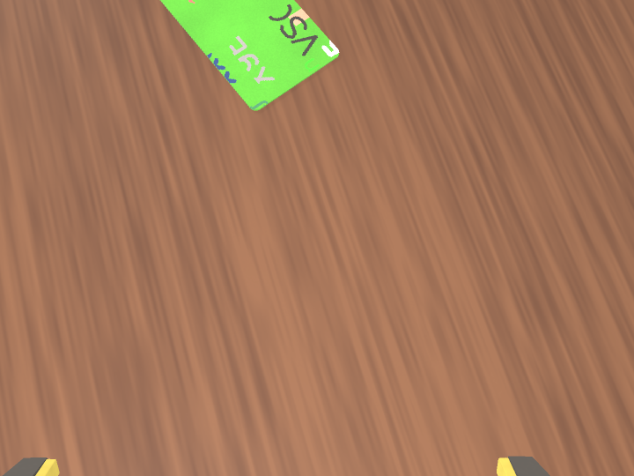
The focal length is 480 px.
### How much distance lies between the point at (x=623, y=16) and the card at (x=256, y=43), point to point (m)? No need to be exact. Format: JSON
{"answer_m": 0.20}

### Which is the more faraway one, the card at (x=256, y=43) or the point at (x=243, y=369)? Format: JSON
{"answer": "card at (x=256, y=43)"}

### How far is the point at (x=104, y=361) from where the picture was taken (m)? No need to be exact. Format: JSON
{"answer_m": 0.20}

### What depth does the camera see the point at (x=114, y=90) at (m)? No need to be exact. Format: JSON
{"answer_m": 0.23}

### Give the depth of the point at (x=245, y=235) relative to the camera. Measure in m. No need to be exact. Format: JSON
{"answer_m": 0.21}

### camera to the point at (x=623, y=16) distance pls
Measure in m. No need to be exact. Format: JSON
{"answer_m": 0.26}

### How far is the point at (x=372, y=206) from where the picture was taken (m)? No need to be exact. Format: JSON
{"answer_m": 0.22}

